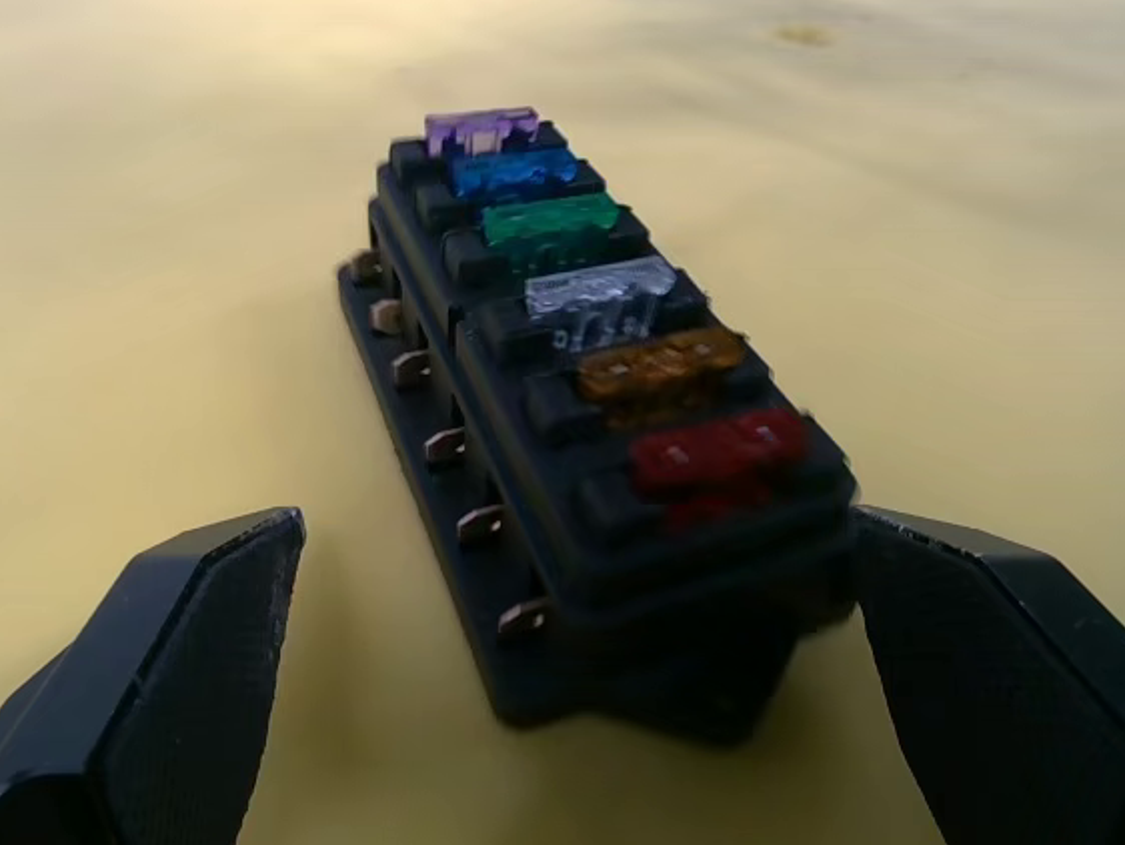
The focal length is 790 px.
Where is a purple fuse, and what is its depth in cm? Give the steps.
Position in the image: (481, 133)
Edges: (428, 137), (537, 127)
Size in the image = √((537 - 428)² + (137 - 127)²) = 109 px
True size ≈ 2.0 cm
Distance from the camera = focal length × true size / size in the image = 790 × 2.0 / 109 = 14.5 cm
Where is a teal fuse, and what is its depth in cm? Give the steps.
Position in the image: (561, 233)
Edges: (488, 244), (613, 227)
Size in the image = √((613 - 488)² + (244 - 227)²) = 126 px
True size ≈ 1.9 cm
Distance from the camera = focal length × true size / size in the image = 790 × 1.9 / 126 = 11.9 cm
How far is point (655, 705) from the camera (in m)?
0.097
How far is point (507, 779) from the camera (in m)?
0.095
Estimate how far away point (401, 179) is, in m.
0.135
